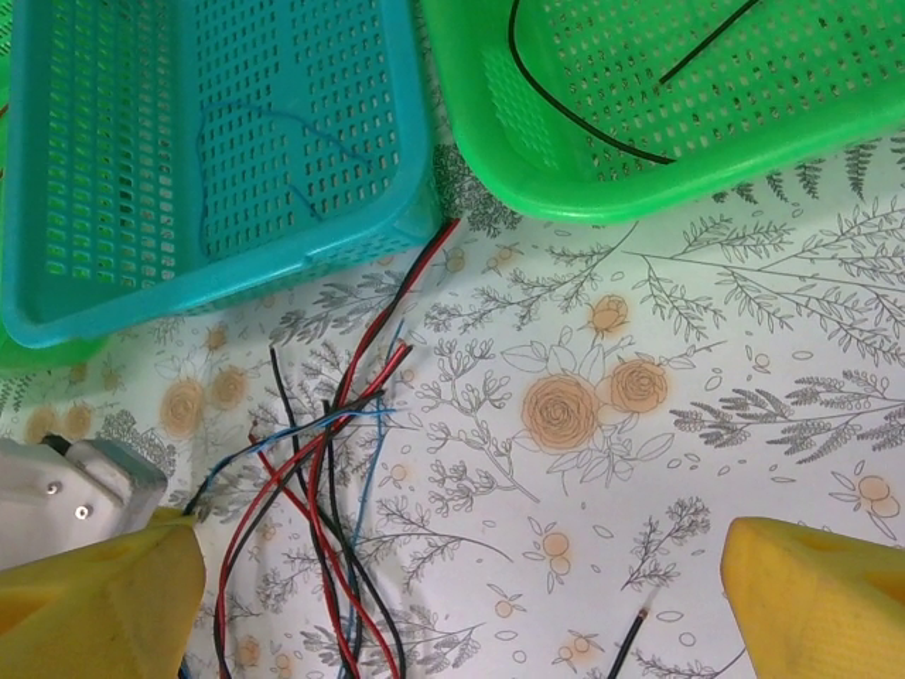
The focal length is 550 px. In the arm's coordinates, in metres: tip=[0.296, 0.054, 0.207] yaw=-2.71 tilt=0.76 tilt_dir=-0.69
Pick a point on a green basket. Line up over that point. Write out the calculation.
Green basket: pixel (802, 81)
Where the gripper would land: (611, 496)
Offset right in the image ≈ 0.108 m
Offset up in the image ≈ 0.195 m
Image right, in the arm's axes = (cos(yaw), sin(yaw)) = (cos(-2.71), sin(-2.71)) = (-0.908, -0.418)
Image up, in the arm's axes = (-sin(yaw), cos(yaw)) = (0.418, -0.908)
Move = offset right × image right + offset up × image up = 0.108 × (-0.908, -0.418) + 0.195 × (0.418, -0.908) = (-0.017, -0.222) m
Target = tip + move = (0.296, 0.054) + (-0.017, -0.222) = (0.279, -0.168) m
Length of the move = √((-0.017)² + (-0.222)²) = 0.223 m
Already lined up (within 0.02 m)? 0.223 ≥ 0.02, so no
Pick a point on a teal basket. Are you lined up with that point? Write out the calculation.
Teal basket: pixel (215, 152)
Where the gripper would land: (611, 496)
Offset right in the image ≈ -0.264 m
Offset up in the image ≈ 0.245 m
Image right, in the arm's axes = (cos(yaw), sin(yaw)) = (cos(-2.71), sin(-2.71)) = (-0.908, -0.418)
Image up, in the arm's axes = (-sin(yaw), cos(yaw)) = (0.418, -0.908)
Move = offset right × image right + offset up × image up = -0.264 × (-0.908, -0.418) + 0.245 × (0.418, -0.908) = (0.342, -0.112) m
Target = tip + move = (0.296, 0.054) + (0.342, -0.112) = (0.638, -0.058) m
Length of the move = √(0.342² + (-0.112)²) = 0.360 m
Lined up (within 0.02 m)? 0.360 ≥ 0.02, so no
